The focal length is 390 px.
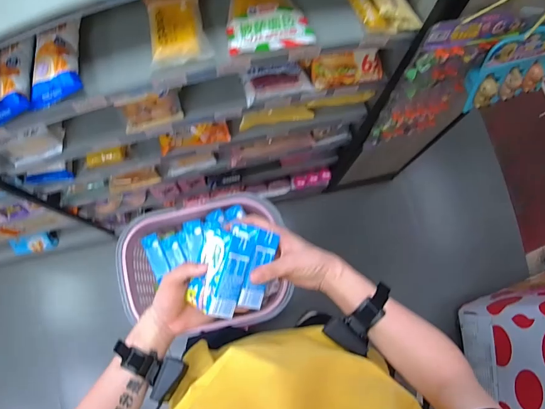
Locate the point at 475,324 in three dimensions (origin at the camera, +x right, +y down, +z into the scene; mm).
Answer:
(879, 499, 1428)

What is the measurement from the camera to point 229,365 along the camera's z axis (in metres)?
0.450

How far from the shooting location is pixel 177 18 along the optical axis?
55.7cm

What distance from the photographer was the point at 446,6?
515 mm

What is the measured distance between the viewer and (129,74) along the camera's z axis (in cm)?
58.0

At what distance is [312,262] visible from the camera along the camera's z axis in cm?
52.7

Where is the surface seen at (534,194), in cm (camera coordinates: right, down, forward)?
(184.5, -6.3, 224.6)

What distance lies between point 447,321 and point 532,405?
32.25 inches

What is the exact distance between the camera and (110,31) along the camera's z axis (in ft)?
1.972

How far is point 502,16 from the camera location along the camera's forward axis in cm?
50.1

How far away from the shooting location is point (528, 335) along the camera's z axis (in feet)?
3.603

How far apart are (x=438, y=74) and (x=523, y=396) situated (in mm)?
1229

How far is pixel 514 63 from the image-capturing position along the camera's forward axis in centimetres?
63.8

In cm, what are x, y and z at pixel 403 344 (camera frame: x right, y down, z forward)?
(17.9, 18.4, 47.1)

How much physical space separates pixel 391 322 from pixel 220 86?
540 mm

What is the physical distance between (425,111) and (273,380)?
29.93 inches
